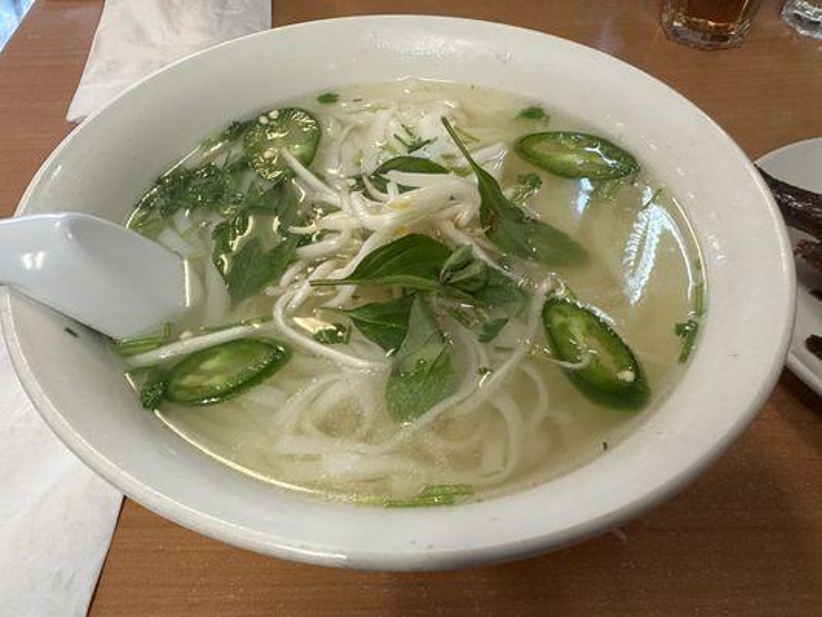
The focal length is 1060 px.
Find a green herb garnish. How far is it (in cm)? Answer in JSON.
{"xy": [518, 222], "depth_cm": 28.3}
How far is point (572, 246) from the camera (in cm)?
28.8
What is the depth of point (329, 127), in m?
0.327
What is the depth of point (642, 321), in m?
0.270
